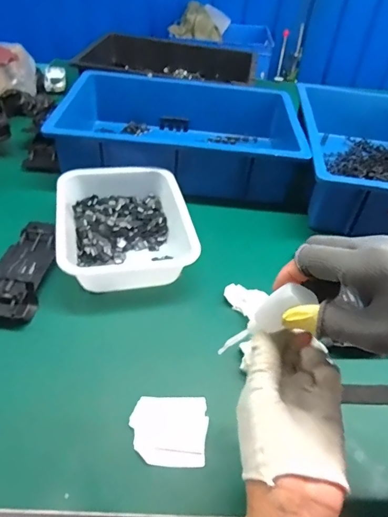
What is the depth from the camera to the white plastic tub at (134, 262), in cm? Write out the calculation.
Edges: (55, 240), (199, 240)
True size across the view ≈ 22.1 cm
Size in the image = 199 - 55 = 144 px
Focal length ≈ 400 px
Depth = focal length × true size / size in the image = 400 × 22.1 / 144 = 61.4 cm
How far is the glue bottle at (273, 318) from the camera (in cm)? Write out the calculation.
Edges: (218, 354), (307, 289)
True size across the view ≈ 9.5 cm
Size in the image = √((307 - 218)² + (354 - 289)²) = 110 px
Depth = focal length × true size / size in the image = 400 × 9.5 / 110 = 34.5 cm
